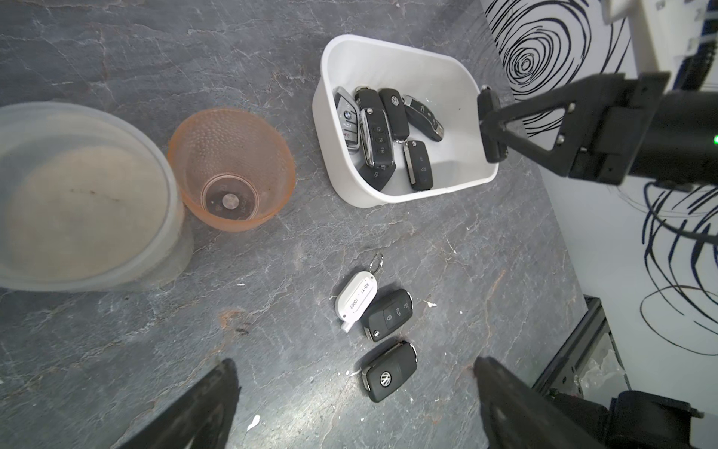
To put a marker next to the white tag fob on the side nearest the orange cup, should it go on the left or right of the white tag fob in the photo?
Left

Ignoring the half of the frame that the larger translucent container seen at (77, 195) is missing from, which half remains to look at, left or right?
Left

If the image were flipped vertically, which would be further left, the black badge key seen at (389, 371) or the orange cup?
The orange cup

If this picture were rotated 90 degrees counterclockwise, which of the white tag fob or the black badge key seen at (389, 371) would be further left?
The white tag fob

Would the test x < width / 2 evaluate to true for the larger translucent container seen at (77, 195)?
Yes

